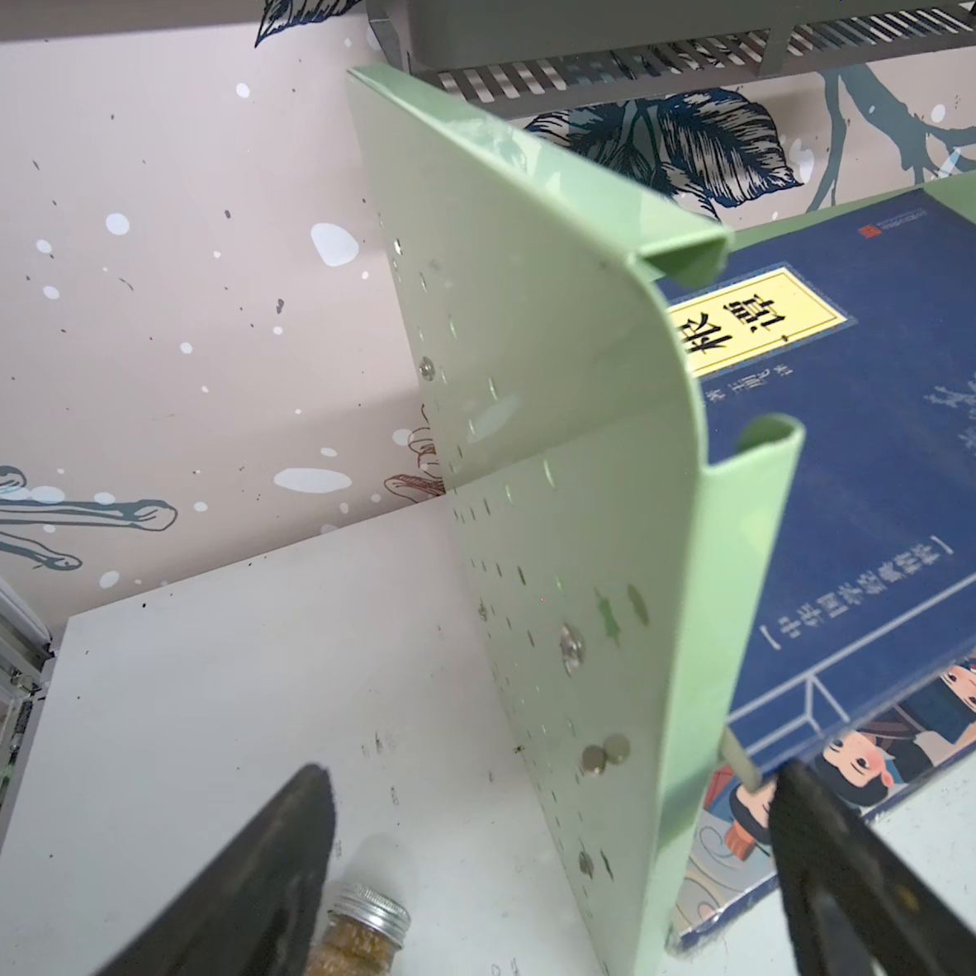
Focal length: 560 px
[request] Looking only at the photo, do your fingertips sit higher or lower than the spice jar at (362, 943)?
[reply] Higher
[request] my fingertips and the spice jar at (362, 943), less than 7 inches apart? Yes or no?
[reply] No
